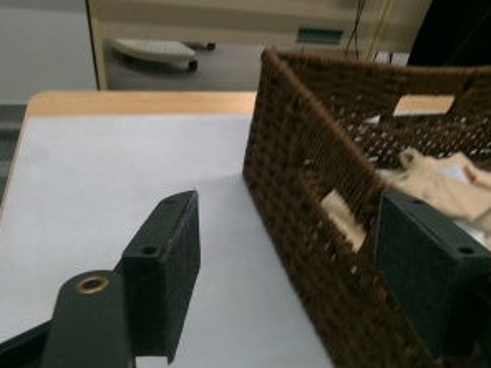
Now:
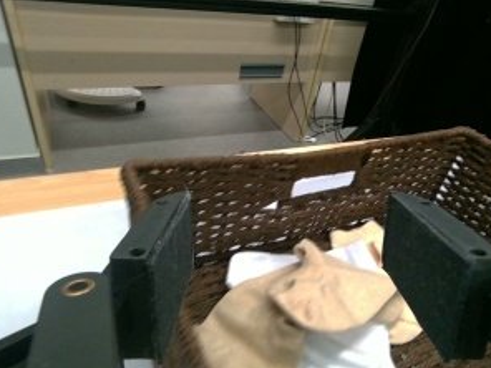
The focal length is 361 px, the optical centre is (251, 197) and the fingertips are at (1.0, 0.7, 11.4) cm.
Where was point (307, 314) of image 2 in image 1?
[426, 197]
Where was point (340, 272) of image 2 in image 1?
[446, 177]
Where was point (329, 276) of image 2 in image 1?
[437, 177]
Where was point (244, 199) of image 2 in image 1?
[353, 107]
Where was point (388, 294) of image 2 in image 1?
[489, 204]
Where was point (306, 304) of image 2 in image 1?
[423, 191]
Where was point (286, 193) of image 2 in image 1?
[390, 107]
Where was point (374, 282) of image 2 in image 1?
[474, 192]
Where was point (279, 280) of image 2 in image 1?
[392, 177]
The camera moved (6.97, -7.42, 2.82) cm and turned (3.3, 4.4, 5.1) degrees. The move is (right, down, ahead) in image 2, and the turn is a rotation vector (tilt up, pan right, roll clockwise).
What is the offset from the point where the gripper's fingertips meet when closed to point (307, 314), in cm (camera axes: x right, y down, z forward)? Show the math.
In image 1: (426, 197)
Lens distortion: small
Without the rotation = (426, 197) rotated by (-3.3, -4.4, -5.1) degrees = (393, 204)
Parallax in y = 204 − 314 = -110 px
Pixels from centre = 204 − 197 = 7 px
Depth = (focal length × move down − pixels from centre × move ahead) ÷ parallax = (361 × (-7.42) − 7 × 2.82) ÷ (-110) = (-2678.62 − 19.74) ÷ (-110) = -2698.36 ÷ (-110) = 24.5 cm
Right of the camera = (x − centre x) × depth ÷ focal length = (307 − 251) × 24.5 ÷ 361 = 3.8 cm
Down from the camera = (y − centre y) × depth ÷ focal length = (314 − 197) × 24.5 ÷ 361 = 7.9 cm
Offset = (right, down, depth) − fingertips = (3.8, 7.9, 24.5) − (1.0, 0.7, 11.4) = (2.8, 7.2, 13.1) cm
Between the fingers? no
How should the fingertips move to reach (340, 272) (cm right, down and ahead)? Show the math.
In image 1: (446, 177)
Lens distortion: small
Without the rotation = (446, 177) rotated by (-3.3, -4.4, -5.1) degrees = (410, 183)
Parallax in y = 183 − 272 = -89 px
Pixels from centre = 183 − 197 = -14 px
Depth = (focal length × move down − pixels from centre × move ahead) ÷ parallax = (361 × (-7.42) − (-14) × 2.82) ÷ (-89) = (-2678.62 − (-39.48)) ÷ (-89) = -2639.14 ÷ (-89) = 29.7 cm
Right of the camera = (x − centre x) × depth ÷ focal length = (340 − 251) × 29.7 ÷ 361 = 7.3 cm
Down from the camera = (y − centre y) × depth ÷ focal length = (272 − 197) × 29.7 ÷ 361 = 6.2 cm
Offset = (right, down, depth) − fingertips = (7.3, 6.2, 29.7) − (1.0, 0.7, 11.4) = (6.3, 5.5, 18.3) cm
Between the fingers? no
